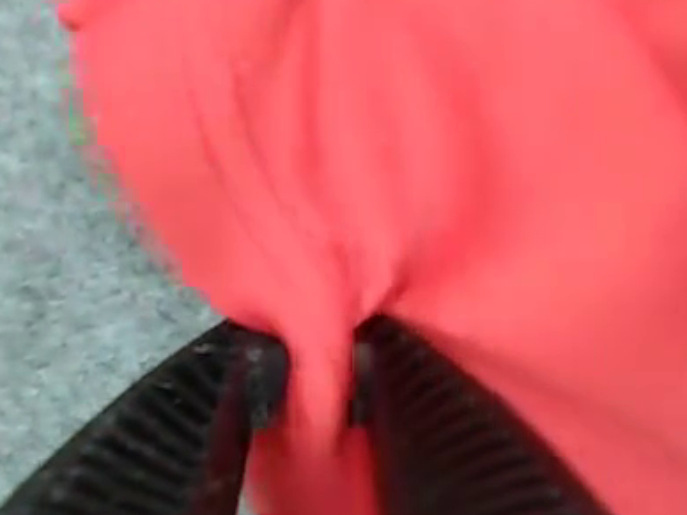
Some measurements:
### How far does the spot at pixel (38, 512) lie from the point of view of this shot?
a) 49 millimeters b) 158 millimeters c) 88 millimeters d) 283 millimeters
c

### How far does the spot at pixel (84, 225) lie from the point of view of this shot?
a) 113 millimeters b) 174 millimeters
a

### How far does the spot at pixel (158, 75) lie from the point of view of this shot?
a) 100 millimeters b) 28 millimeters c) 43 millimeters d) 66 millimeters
a

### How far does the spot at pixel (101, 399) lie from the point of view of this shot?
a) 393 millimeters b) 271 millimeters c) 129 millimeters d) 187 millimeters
c

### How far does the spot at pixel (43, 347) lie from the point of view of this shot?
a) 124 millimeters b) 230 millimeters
a

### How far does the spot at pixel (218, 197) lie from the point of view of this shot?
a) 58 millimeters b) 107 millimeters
b

